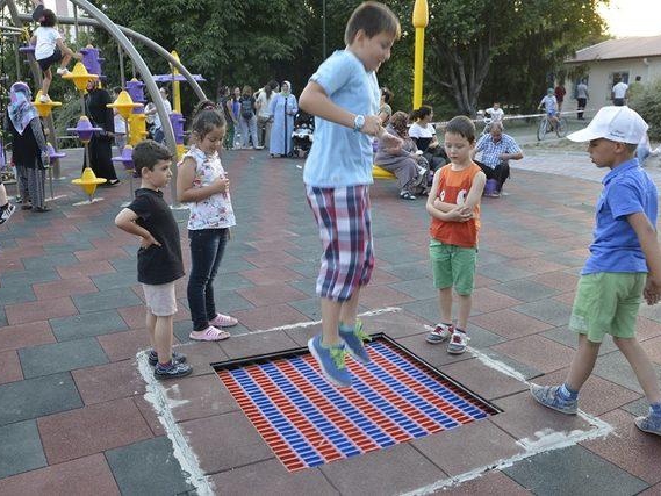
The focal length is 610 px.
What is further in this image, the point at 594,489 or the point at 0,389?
the point at 0,389

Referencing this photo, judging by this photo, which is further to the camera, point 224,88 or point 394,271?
point 224,88

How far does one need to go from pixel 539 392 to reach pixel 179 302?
2.88 meters

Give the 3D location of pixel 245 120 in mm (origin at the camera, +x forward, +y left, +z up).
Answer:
(17436, 2425, 3651)

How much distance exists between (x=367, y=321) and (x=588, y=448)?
196 centimetres

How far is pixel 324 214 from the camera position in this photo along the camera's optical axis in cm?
290

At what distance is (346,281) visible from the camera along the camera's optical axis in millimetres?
2941

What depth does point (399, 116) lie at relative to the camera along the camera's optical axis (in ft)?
31.8

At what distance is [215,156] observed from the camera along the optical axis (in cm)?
401

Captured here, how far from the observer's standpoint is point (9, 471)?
2.66 metres

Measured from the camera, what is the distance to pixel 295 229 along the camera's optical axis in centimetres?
774

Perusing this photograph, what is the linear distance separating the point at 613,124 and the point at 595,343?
1.04m

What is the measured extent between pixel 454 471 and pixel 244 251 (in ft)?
14.1

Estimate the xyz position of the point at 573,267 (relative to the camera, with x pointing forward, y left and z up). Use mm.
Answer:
(6031, -2380, -194)

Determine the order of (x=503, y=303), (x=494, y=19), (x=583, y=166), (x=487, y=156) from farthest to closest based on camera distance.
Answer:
(x=494, y=19) > (x=583, y=166) > (x=487, y=156) > (x=503, y=303)

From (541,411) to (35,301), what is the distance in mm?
3905

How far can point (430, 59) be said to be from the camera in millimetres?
30246

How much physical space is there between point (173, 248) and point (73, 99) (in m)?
25.0

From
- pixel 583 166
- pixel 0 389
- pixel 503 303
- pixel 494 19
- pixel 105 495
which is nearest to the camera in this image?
pixel 105 495

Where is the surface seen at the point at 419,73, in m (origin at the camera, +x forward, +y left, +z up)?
(10.26, -1.50, 2.92)

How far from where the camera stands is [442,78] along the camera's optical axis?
3177 centimetres

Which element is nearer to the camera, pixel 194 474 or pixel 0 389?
pixel 194 474

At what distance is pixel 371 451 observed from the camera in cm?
285
